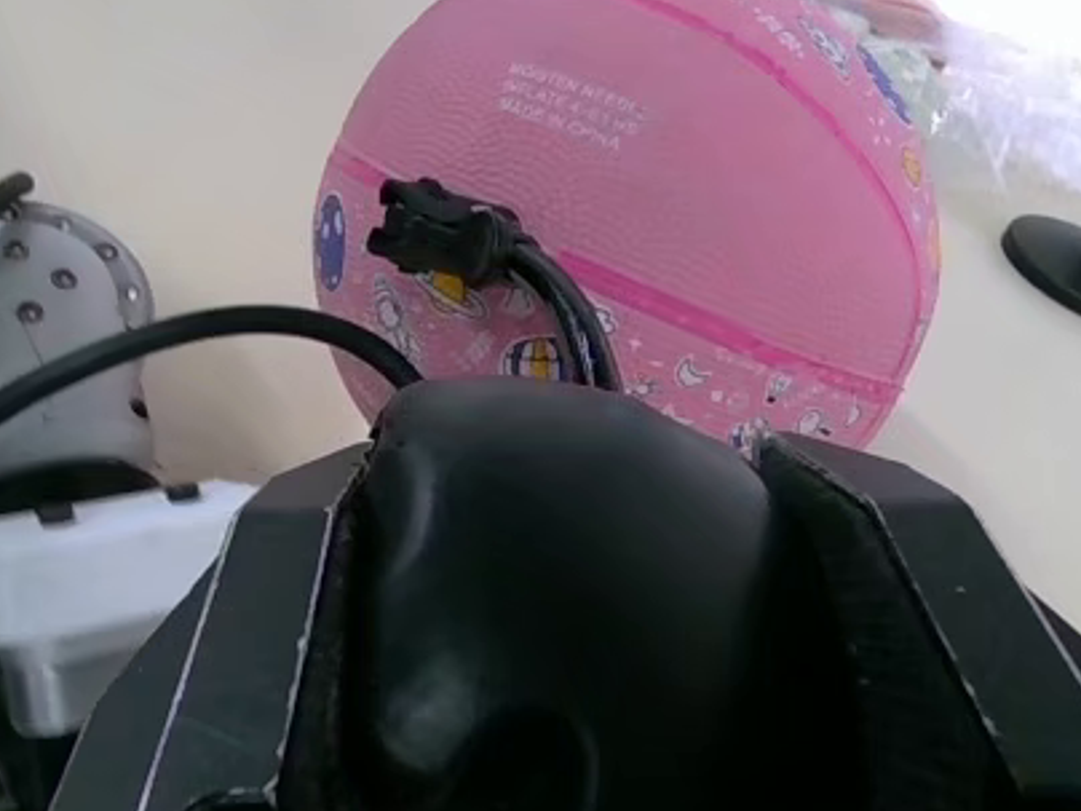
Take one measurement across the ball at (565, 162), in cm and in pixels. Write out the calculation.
True size ≈ 16.3 cm
Edges: (349, 114), (936, 246)
Apparent size = √((936 - 349)² + (246 - 114)²) = 602 px
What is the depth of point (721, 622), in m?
0.071
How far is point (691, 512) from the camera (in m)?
0.076
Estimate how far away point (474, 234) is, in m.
0.227
